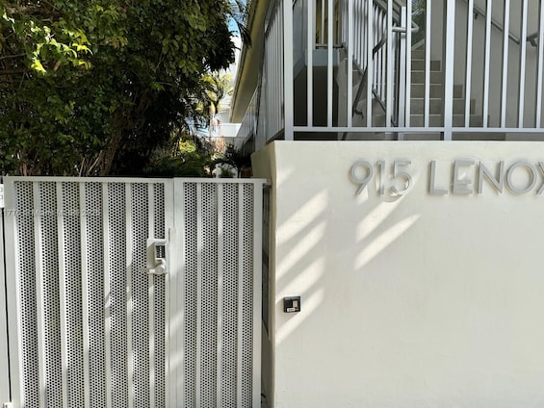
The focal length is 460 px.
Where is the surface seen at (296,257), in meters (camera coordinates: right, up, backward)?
(0.18, -0.40, -3.43)

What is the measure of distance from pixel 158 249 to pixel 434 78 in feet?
12.7

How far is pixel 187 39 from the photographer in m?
4.15

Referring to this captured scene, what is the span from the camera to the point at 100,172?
22.7 ft

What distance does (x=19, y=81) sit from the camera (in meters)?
3.75

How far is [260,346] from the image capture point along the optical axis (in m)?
3.56

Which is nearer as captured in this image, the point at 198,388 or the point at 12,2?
the point at 12,2

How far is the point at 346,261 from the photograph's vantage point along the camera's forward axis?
3.48 meters

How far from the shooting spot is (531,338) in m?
3.64

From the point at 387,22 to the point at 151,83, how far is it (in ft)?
7.33

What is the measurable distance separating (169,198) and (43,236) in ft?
3.02

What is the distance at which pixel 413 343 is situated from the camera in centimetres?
355

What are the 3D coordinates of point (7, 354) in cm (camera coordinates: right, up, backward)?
(-189, -108, -329)

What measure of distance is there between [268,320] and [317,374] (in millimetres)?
584

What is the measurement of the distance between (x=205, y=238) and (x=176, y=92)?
268 cm

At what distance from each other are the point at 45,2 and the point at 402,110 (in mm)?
2824

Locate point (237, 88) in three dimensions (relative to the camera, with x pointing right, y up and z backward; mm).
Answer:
(-1076, 3618, -14336)

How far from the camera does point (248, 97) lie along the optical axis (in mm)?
14524

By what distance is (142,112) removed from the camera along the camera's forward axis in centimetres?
600
